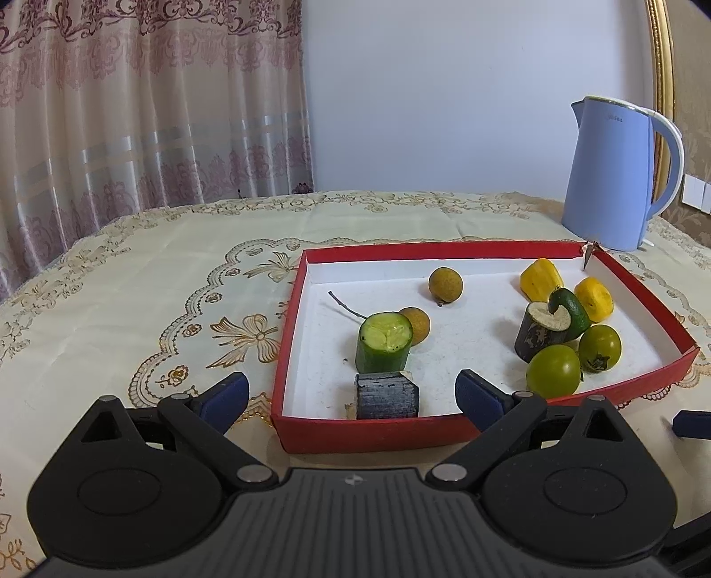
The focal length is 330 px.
Depth check: is the plain white wall at (435, 88) in front of the pink flowered curtain at (145, 102) from the camera's point of view? (yes/no)
No
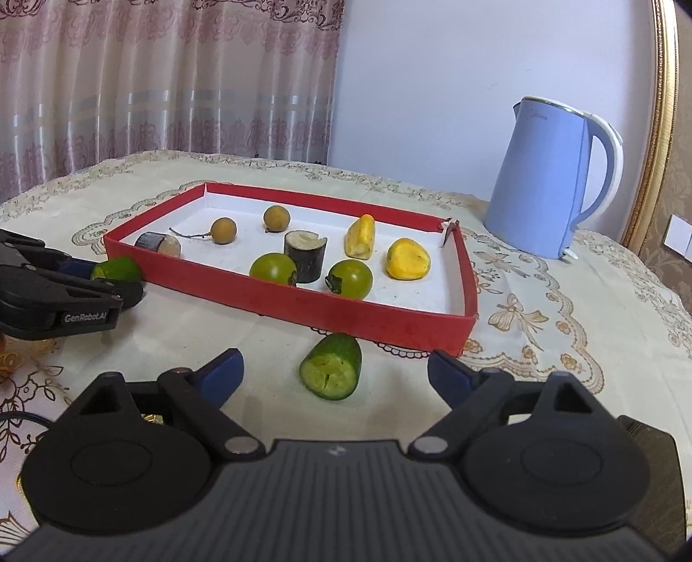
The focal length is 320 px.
Depth check: is the spot at pixel (174, 158) in front of the spot at pixel (220, 142) from the camera's point of view? (yes/no)
Yes
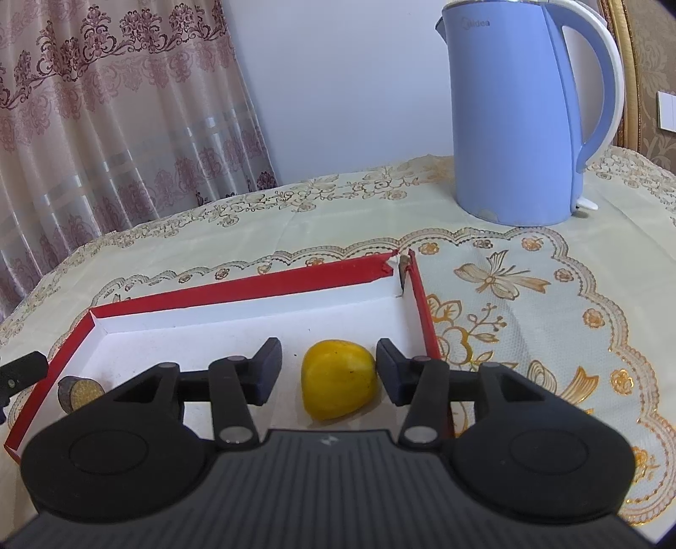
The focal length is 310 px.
Depth check: is the spot at pixel (435, 105) in front of the blue electric kettle at (520, 114) from the camera's point of view? (yes/no)
No
